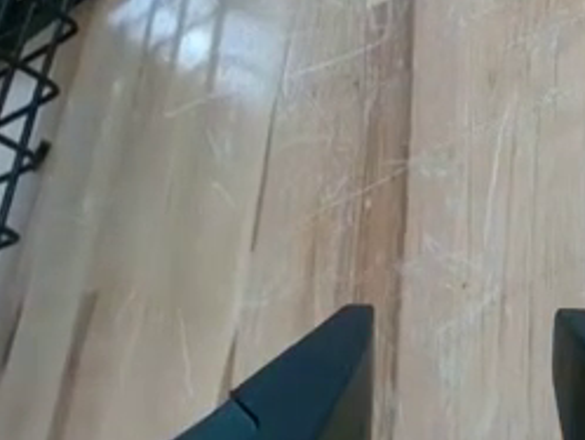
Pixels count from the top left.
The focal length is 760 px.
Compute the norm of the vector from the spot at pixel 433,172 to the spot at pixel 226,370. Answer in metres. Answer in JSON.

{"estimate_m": 0.080}

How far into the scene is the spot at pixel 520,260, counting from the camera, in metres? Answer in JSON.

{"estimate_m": 0.158}

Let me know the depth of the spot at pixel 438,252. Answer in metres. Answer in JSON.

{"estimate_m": 0.176}

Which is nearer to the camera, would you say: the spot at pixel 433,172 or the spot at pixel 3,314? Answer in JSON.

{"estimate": "spot at pixel 433,172"}

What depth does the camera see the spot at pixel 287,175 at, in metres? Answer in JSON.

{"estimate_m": 0.229}

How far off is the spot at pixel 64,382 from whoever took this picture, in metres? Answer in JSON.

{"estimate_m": 0.274}

